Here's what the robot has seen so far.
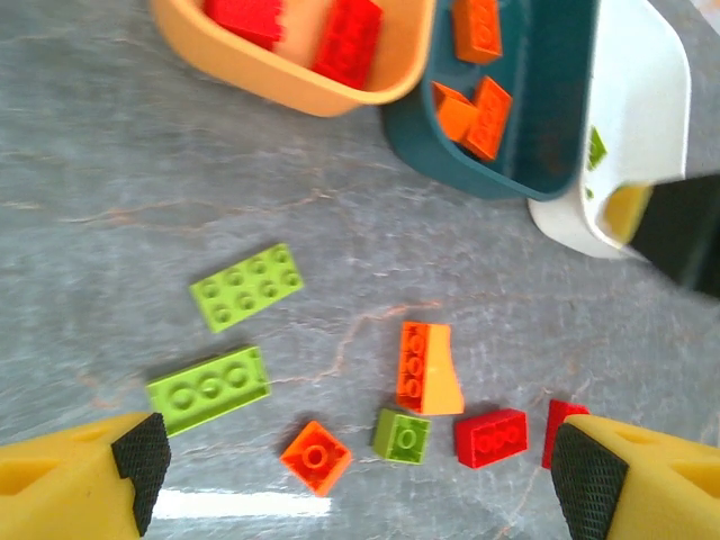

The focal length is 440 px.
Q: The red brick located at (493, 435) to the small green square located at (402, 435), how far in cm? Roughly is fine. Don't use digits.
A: nine centimetres
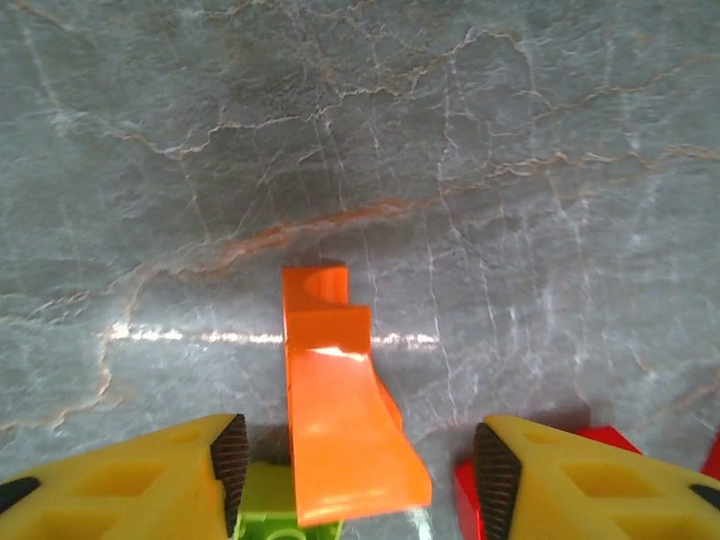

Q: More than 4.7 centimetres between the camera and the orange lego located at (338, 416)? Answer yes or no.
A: yes
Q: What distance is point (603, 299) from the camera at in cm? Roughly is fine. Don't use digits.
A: fifteen centimetres
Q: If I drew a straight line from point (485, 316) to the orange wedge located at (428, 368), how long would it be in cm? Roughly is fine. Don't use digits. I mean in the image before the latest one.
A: ten centimetres
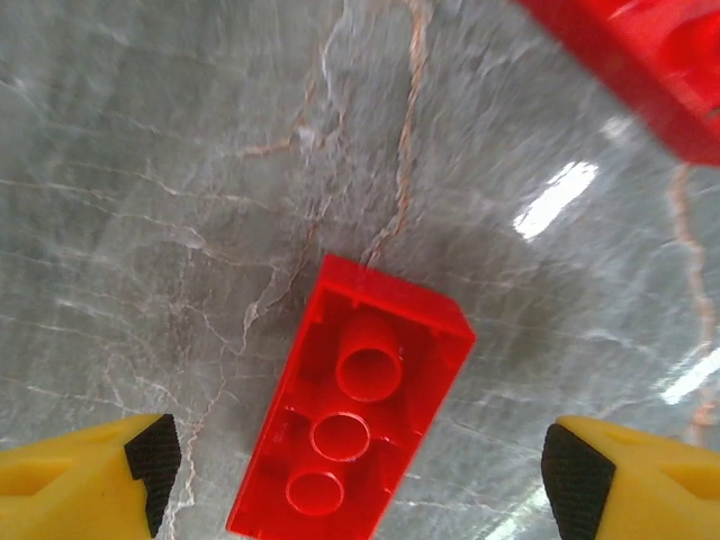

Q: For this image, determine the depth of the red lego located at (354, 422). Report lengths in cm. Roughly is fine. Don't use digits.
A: nine centimetres
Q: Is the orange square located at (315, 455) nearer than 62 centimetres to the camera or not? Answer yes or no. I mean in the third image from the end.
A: yes
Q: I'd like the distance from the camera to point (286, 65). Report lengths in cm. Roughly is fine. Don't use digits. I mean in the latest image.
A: nine centimetres
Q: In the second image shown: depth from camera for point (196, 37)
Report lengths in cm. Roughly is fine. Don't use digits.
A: ten centimetres
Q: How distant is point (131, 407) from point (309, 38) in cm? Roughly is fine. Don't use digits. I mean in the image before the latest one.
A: twelve centimetres
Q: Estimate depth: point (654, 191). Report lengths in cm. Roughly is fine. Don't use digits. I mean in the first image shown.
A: twenty-two centimetres
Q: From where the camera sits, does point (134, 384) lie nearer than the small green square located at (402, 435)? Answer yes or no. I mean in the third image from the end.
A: yes
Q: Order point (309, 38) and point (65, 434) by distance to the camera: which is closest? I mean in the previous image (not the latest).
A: point (309, 38)
